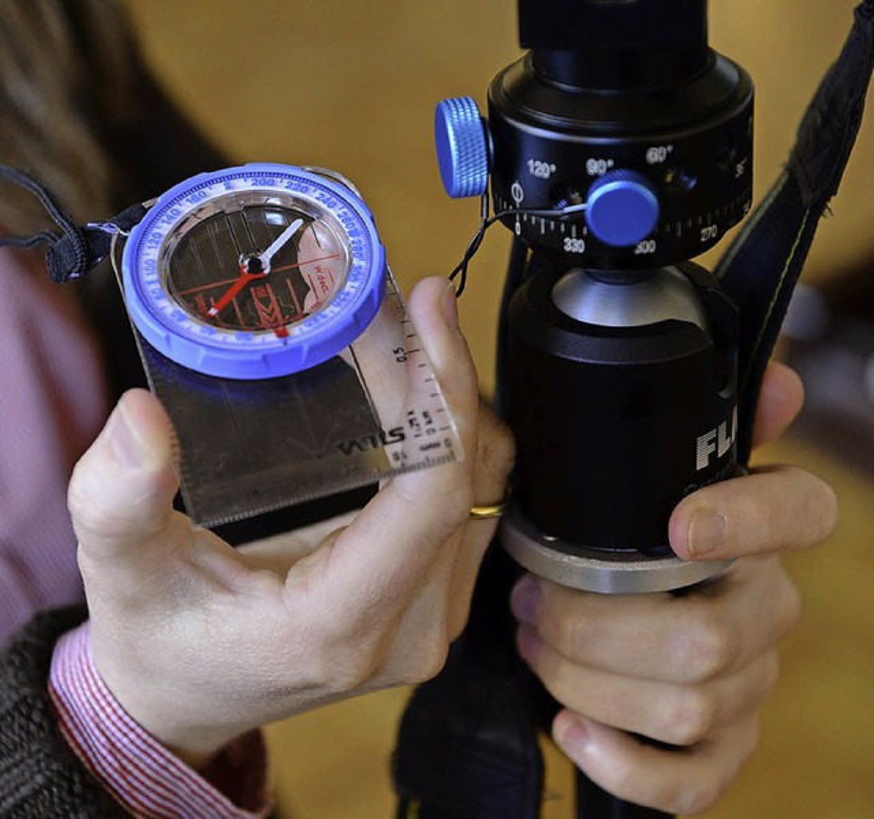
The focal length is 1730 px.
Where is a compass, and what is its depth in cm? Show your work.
Position in the image: (253, 270)
Opposite edges: (124, 287), (384, 254)
Apparent size = √((384 − 124)² + (287 − 254)²) = 262 px
Actual size ≈ 5.3 cm
Distance from the camera = focal length × actual size / apparent size = 1730 × 5.3 / 262 = 35.0 cm
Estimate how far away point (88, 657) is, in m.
0.403
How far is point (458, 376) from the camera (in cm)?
34.1
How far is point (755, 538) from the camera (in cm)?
39.2
